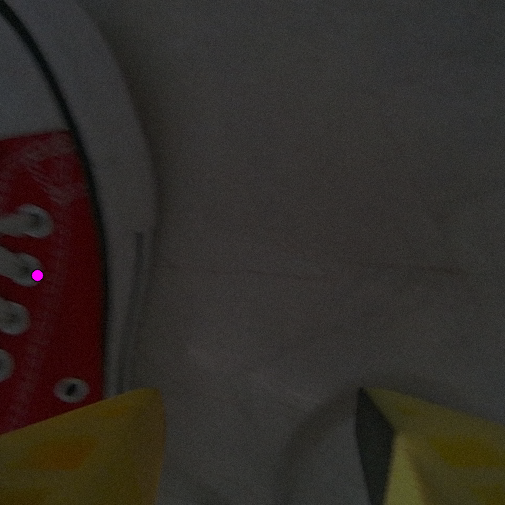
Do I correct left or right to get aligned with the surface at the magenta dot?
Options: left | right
left

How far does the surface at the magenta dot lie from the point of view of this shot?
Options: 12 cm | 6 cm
12 cm

